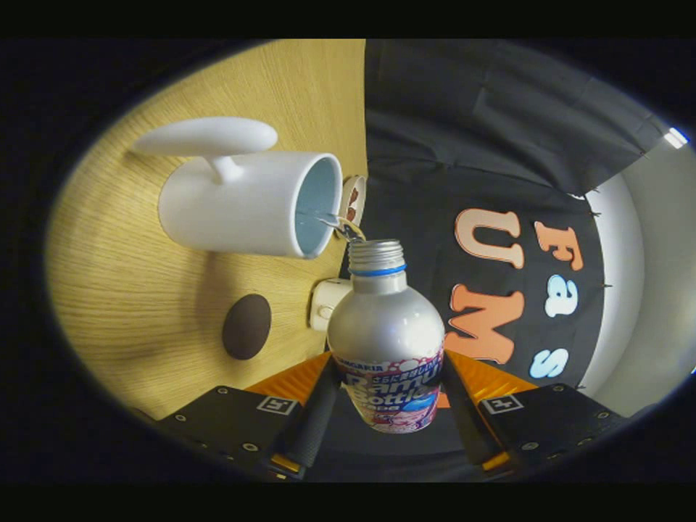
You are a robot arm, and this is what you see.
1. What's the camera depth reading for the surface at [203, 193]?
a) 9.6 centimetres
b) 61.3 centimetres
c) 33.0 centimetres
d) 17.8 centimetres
a
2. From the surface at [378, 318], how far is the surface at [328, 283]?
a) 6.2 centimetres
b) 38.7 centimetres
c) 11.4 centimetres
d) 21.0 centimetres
b
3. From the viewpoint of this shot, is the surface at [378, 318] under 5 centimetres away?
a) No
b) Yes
a
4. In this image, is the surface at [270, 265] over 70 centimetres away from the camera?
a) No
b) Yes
a
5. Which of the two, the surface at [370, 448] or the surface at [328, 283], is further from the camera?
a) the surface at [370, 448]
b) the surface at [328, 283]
a
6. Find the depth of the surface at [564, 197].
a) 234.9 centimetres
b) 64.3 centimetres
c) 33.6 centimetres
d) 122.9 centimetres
b
